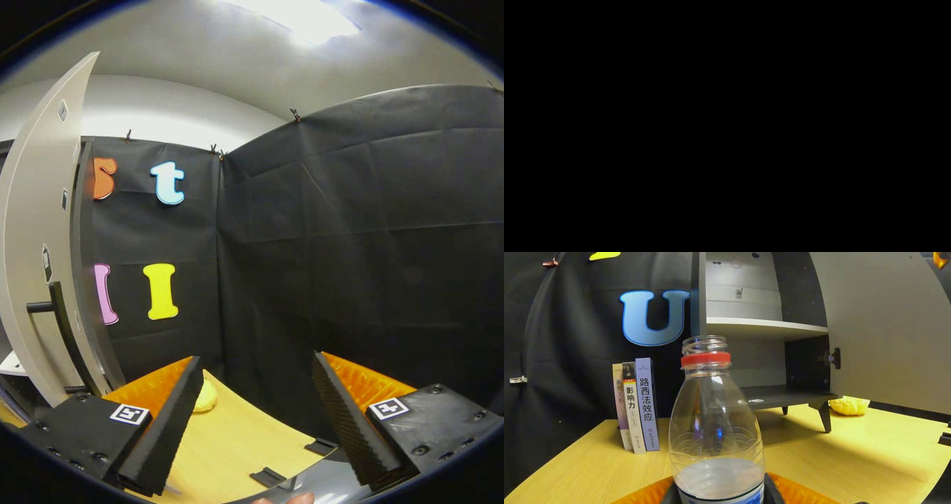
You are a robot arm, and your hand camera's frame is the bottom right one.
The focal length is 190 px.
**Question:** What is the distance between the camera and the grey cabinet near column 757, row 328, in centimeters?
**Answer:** 43.0 cm

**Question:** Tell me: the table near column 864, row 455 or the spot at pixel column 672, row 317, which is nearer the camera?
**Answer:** The table near column 864, row 455

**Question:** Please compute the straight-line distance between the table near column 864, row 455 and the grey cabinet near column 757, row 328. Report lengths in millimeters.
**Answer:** 429 mm

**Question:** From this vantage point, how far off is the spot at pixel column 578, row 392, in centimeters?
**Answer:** 64.3 cm

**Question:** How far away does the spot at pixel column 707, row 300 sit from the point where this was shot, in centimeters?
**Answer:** 62.6 cm

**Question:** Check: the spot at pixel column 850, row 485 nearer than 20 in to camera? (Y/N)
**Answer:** Y

